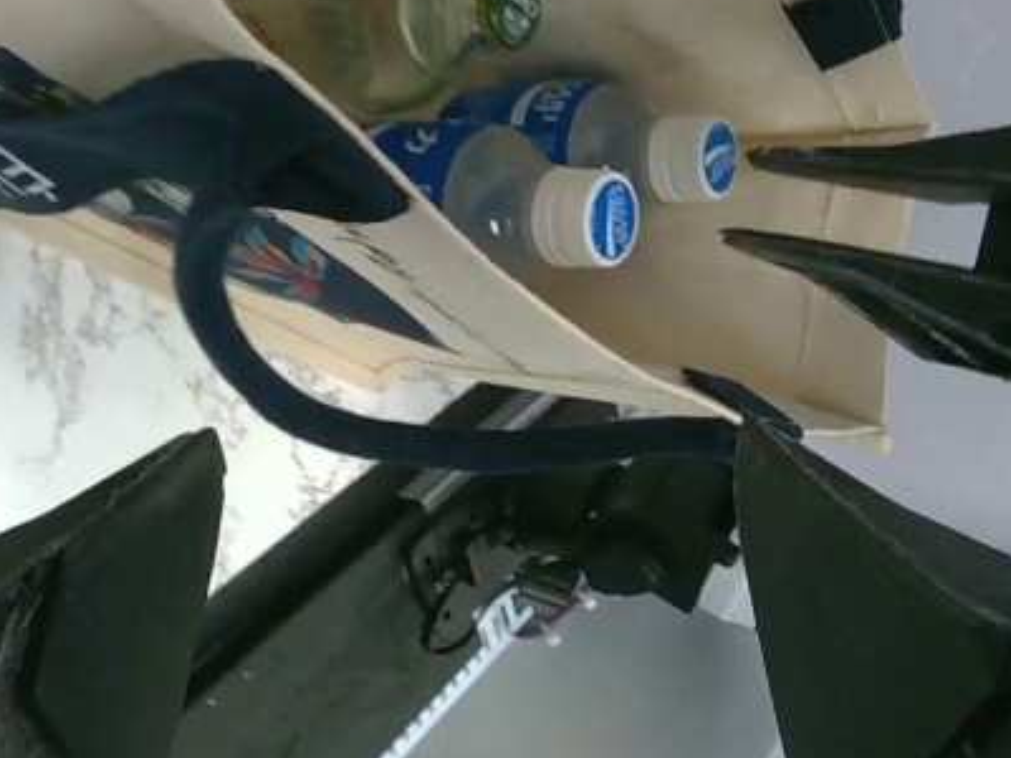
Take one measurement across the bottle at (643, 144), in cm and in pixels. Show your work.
Actual size ≈ 10.8 cm
Edge pixels: (476, 90), (736, 174)
Size in pixels = √((736 − 476)² + (174 − 90)²) = 273 px
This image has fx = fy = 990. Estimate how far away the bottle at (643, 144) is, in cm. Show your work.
Depth = focal length × actual size ÷ size in pixels = 990 × 10.8 ÷ 273 = 39.2 cm
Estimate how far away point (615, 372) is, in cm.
24.1
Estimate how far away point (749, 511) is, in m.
0.138
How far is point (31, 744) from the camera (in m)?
0.086
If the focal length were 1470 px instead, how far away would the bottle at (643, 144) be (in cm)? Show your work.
Depth = focal length × actual size ÷ size in pixels = 1470 × 10.8 ÷ 273 = 58.2 cm
